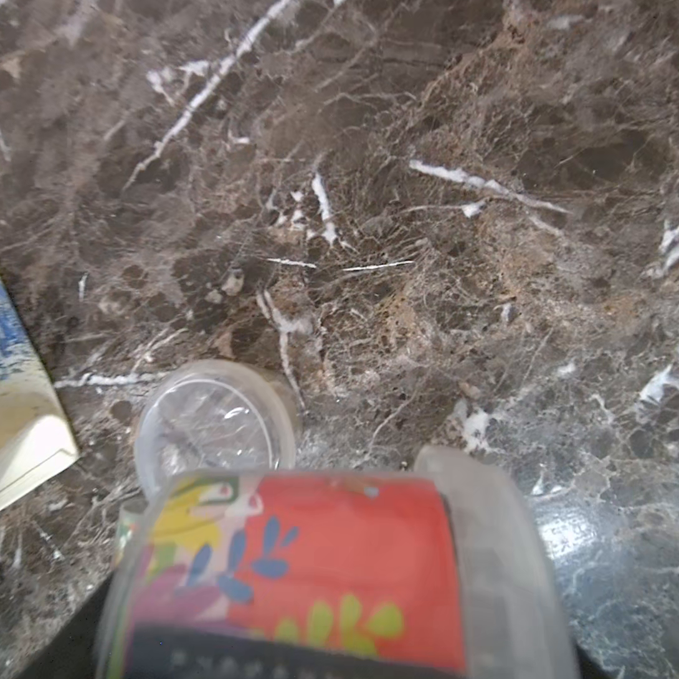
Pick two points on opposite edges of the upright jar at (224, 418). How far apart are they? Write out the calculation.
True size: about 7.7 cm
Opposite edges: (133, 440), (284, 404)
Size in pixels = sqrt((284 - 133)^2 + (440 - 404)^2) = 155 px
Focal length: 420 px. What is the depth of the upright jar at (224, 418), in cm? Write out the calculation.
Distance from the camera = focal length * true size / size in pixels = 420 * 7.7 / 155 = 20.9 cm
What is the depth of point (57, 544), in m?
0.291
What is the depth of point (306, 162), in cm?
25.0
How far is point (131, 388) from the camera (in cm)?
27.7
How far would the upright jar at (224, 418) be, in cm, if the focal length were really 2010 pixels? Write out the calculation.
Distance from the camera = focal length * true size / size in pixels = 2010 * 7.7 / 155 = 99.9 cm
